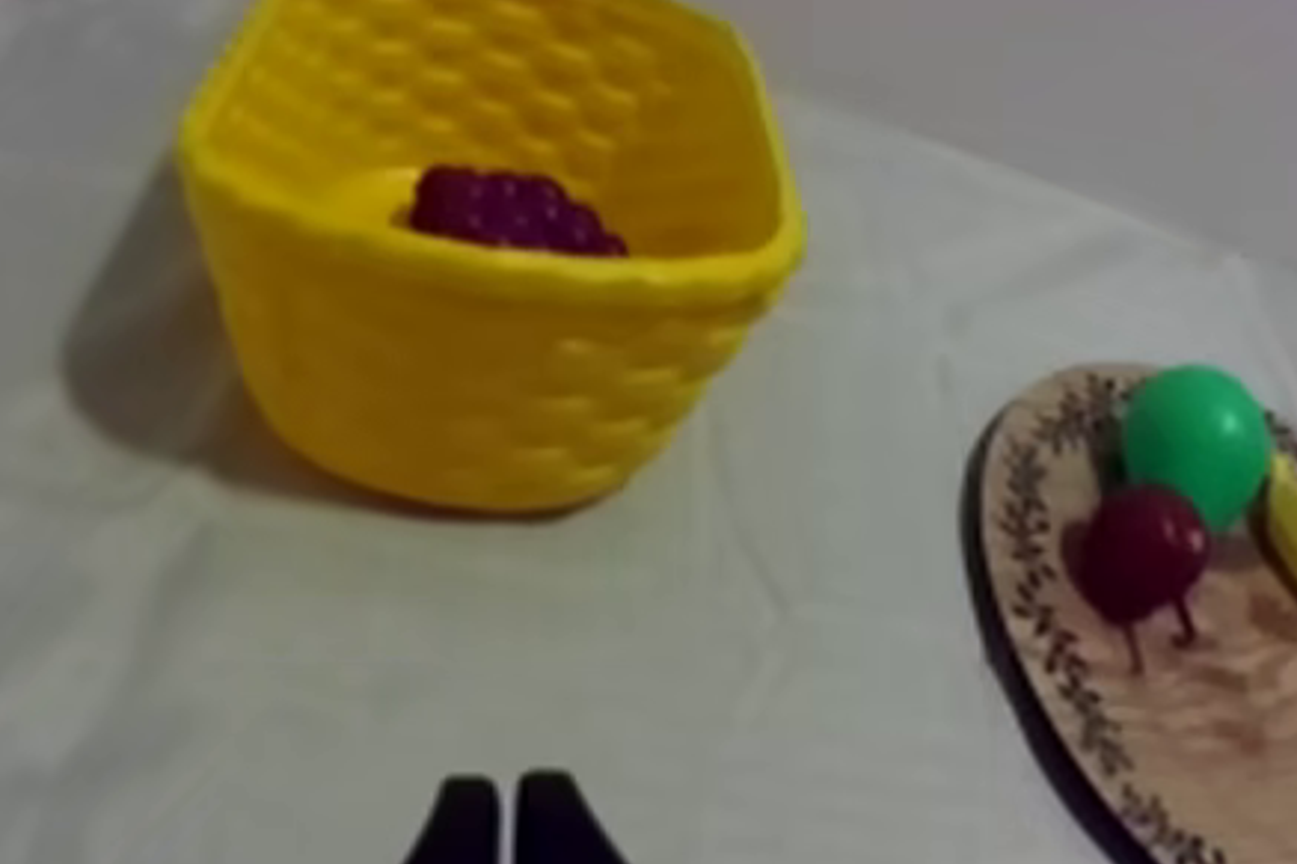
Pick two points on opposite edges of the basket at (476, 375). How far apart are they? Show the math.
Real size ~ 17.4 cm
Edges: (203, 241), (799, 241)
Size in pixels = 799 - 203 = 596 px
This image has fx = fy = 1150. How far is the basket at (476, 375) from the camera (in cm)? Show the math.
Distance = focal length * real size / size in pixels = 1150 * 17.4 / 596 = 33.6 cm
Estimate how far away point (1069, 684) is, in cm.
35.2
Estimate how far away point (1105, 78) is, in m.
0.571
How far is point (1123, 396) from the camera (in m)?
0.458
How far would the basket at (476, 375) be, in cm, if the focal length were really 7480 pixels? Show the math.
Distance = focal length * real size / size in pixels = 7480 * 17.4 / 596 = 218.4 cm
